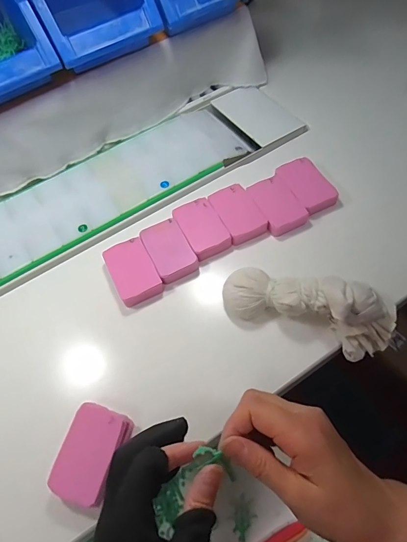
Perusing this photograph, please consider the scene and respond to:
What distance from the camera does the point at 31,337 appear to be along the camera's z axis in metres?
0.662

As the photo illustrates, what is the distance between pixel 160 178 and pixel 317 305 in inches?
10.12

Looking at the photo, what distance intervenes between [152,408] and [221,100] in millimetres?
581

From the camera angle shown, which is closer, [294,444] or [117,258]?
[294,444]

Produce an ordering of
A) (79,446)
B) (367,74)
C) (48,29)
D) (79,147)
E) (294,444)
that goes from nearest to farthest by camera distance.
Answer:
(294,444) → (79,446) → (48,29) → (79,147) → (367,74)

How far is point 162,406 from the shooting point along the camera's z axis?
75.1 centimetres

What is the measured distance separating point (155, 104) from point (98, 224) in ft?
0.659

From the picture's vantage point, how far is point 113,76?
1.511 ft

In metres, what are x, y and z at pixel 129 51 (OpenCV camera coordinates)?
(-0.089, -0.266, 0.448)

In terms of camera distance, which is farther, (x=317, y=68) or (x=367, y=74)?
(x=317, y=68)

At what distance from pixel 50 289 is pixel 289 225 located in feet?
1.529

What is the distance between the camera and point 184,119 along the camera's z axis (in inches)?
21.08

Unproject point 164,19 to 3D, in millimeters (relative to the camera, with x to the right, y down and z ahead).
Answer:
(-46, -294, 433)

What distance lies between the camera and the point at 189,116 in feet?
1.774

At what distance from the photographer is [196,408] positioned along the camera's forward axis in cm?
76.0

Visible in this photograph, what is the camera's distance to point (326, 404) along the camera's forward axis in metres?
0.574

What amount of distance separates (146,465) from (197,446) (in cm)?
3.6

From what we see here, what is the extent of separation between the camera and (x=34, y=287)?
0.665 metres

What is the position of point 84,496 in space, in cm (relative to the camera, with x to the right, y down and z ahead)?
(-9.5, 17.9, 29.4)

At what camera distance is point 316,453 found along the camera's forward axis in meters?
0.233

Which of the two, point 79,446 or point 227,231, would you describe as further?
point 227,231

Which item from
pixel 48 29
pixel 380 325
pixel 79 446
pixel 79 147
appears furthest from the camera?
pixel 79 147

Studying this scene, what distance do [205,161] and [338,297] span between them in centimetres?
26.0
